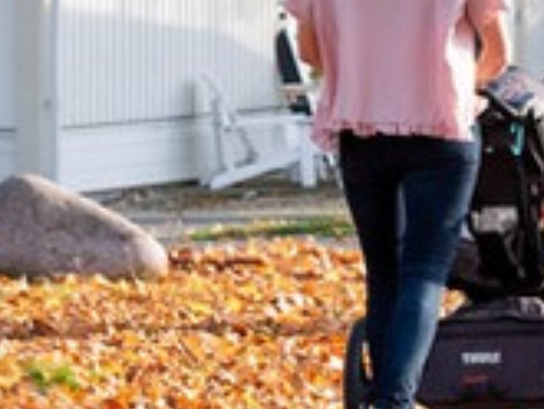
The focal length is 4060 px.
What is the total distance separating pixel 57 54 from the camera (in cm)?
2824

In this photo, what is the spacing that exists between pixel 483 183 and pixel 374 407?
71 centimetres

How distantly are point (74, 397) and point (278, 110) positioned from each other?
62.0 feet

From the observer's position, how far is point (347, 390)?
1115 cm

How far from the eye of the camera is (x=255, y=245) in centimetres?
2025

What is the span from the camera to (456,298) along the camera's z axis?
15220 mm

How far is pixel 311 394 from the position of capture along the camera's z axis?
1316 cm

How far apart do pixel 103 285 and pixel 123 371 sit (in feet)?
12.1

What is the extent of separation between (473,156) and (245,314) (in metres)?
5.35

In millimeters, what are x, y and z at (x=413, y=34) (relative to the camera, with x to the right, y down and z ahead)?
(369, -444, 10616)

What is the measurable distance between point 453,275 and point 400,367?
608mm

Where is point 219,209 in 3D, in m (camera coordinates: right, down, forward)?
(-0.36, 0.03, 27.61)

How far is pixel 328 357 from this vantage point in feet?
47.2

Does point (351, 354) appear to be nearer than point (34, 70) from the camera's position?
Yes

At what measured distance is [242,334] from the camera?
49.9 feet

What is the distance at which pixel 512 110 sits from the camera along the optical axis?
1086 cm

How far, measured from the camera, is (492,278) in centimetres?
1123

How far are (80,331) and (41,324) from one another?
0.25 meters

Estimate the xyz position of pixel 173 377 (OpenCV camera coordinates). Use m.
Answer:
(-0.33, 0.57, 13.54)

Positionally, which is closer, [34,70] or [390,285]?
[390,285]
